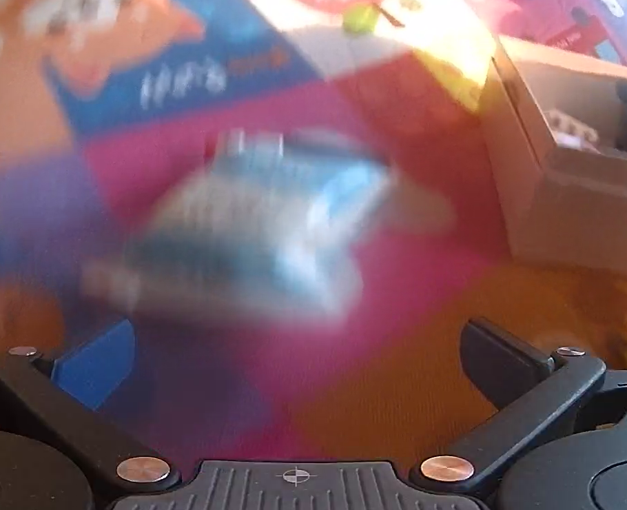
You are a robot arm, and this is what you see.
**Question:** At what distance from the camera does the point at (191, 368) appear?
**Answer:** ~190 millimeters

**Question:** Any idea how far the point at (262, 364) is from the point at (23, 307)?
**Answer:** ~108 millimeters

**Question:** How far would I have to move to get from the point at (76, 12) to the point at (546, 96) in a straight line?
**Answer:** ~355 millimeters

